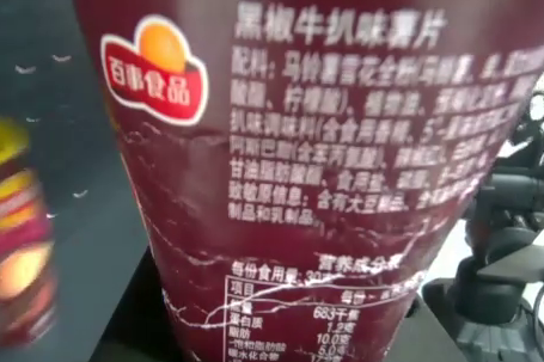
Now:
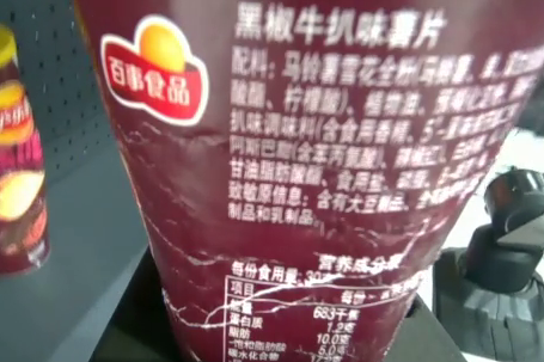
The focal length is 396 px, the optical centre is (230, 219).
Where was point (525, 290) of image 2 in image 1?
[514, 320]
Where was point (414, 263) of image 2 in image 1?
on the gripper
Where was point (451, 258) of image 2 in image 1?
[440, 292]
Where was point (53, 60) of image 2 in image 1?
[46, 134]
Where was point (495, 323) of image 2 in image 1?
[490, 356]
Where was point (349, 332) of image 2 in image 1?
on the gripper
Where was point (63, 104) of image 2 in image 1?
[58, 172]
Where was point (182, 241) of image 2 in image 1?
on the gripper
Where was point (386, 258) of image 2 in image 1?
on the gripper
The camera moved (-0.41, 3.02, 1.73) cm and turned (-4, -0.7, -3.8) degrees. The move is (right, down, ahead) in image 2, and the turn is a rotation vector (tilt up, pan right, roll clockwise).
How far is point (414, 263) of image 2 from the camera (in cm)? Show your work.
Match in image 1: it moves with the camera, so can't triangulate
Depth by eye ~ 5.2 cm
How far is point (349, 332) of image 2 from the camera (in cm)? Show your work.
Match in image 1: it moves with the camera, so can't triangulate
Depth by eye ~ 5.7 cm
